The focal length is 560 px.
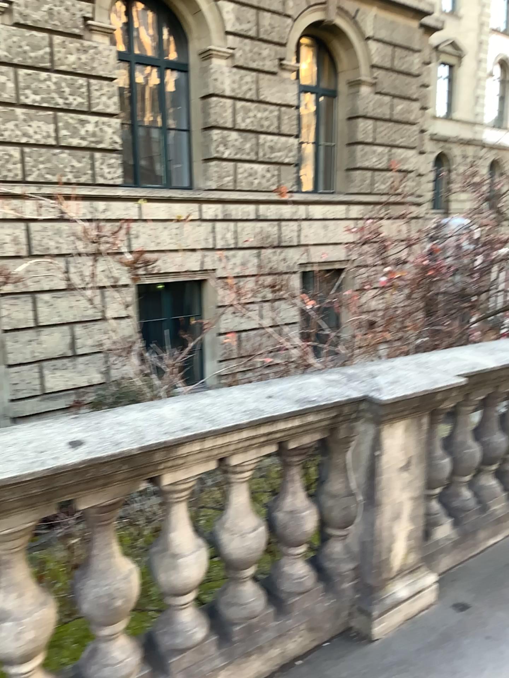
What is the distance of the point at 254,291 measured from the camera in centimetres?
327

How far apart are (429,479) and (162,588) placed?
4.94ft

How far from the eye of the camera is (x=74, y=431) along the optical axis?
1.52 metres

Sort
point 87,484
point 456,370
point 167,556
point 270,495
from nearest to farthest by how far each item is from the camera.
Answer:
point 87,484 < point 167,556 < point 270,495 < point 456,370

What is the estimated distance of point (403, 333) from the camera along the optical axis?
2.85 m

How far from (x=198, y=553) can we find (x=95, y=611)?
368 mm

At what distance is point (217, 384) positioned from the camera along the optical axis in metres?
2.40

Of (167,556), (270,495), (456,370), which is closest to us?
(167,556)

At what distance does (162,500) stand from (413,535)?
1.21m

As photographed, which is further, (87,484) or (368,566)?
(368,566)

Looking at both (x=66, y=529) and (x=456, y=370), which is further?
(x=456, y=370)

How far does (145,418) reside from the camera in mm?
1651

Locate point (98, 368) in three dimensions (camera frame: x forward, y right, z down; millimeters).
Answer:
(2703, -749, 177)

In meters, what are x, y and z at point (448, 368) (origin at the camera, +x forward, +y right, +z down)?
(2.37, 0.82, 0.15)

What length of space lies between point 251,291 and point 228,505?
1548 millimetres

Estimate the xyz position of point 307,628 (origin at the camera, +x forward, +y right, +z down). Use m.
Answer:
(2.17, 0.21, 1.15)

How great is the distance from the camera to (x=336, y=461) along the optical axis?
7.53 feet

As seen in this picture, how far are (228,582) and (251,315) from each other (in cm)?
159

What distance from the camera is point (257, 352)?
2904 millimetres

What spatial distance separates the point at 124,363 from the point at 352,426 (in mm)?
1039

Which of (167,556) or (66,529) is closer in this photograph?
(167,556)

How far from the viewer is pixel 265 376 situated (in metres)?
2.50

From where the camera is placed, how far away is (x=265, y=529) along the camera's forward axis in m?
2.12
